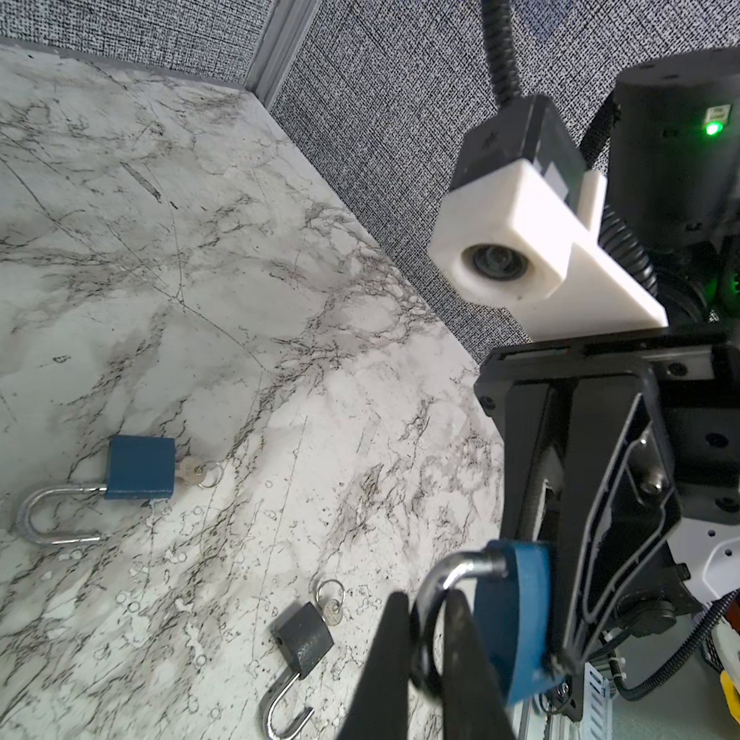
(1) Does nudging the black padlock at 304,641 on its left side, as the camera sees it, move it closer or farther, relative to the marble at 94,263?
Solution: farther
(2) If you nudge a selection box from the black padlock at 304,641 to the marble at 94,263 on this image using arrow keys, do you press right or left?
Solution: left
